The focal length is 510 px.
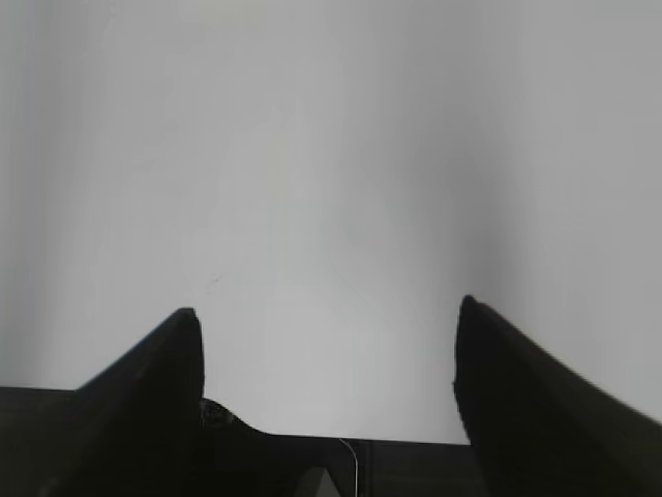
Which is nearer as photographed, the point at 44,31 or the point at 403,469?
the point at 44,31

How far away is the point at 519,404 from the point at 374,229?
1.055 feet

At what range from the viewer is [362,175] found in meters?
0.418

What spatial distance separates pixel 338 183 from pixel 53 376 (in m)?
0.277

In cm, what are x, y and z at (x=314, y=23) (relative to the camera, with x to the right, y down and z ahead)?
(-1.6, -17.9, 44.1)

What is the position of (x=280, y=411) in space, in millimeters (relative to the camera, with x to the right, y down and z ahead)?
(-41, 141, 394)

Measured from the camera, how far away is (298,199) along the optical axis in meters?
0.419

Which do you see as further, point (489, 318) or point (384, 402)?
point (384, 402)

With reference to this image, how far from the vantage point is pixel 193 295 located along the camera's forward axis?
413 millimetres

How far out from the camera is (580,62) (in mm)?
419

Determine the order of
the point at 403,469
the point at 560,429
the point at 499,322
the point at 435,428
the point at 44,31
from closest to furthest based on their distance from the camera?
the point at 560,429 < the point at 499,322 < the point at 435,428 < the point at 44,31 < the point at 403,469

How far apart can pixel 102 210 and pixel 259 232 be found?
0.441 ft

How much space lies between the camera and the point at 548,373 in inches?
3.40

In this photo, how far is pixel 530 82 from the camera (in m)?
0.419

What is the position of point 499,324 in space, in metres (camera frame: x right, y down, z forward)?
(0.034, 0.019, 0.104)

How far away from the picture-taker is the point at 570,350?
0.385 m

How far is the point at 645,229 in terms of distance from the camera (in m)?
0.394

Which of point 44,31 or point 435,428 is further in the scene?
point 44,31

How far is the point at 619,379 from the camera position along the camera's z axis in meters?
0.379

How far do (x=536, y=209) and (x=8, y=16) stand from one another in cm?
49.1

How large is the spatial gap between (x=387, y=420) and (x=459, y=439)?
5.5 cm

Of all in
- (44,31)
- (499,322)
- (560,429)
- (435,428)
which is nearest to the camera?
(560,429)

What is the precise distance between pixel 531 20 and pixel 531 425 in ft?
1.381
